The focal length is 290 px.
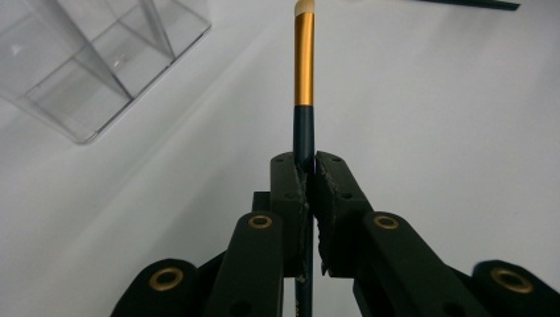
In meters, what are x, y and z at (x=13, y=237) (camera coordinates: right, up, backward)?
(-0.150, -0.044, -0.161)

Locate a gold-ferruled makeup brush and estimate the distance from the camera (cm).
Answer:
(304, 73), 9.3 cm

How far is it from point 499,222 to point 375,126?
0.102 meters

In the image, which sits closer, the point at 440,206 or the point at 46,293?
the point at 46,293

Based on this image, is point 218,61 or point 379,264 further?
point 218,61

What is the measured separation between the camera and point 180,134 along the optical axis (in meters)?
0.188

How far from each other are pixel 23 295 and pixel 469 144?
0.948 feet

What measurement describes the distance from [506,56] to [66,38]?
33.4cm

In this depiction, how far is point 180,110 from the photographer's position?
19.3 cm

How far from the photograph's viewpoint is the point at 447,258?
0.177 m

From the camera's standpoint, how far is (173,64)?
204mm

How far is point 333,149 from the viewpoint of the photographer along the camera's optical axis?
193 millimetres

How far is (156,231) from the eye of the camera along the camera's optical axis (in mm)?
168

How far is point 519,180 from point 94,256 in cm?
27.7

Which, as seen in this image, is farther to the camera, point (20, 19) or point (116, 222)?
point (20, 19)

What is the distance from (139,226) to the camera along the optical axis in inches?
6.62

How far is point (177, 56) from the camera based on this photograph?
0.669ft

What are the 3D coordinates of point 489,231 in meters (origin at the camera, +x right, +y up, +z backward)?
(0.135, -0.047, -0.184)
